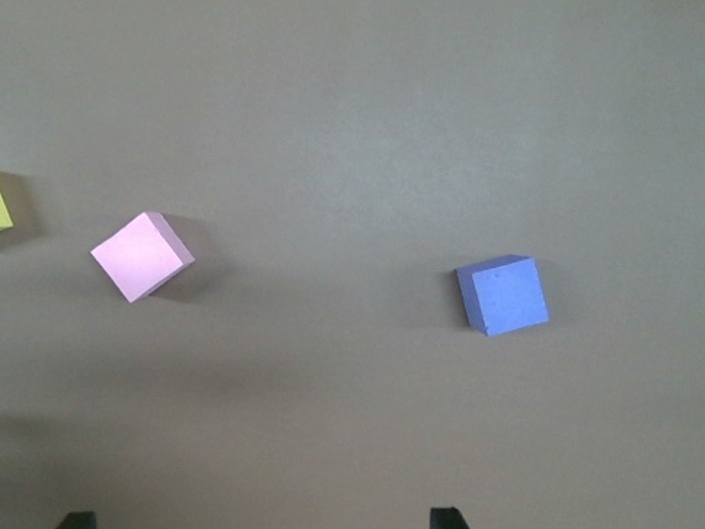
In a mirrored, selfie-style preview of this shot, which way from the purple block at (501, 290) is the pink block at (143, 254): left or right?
Right.
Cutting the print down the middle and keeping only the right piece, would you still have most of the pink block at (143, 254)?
No.
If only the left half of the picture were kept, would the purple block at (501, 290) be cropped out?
Yes.
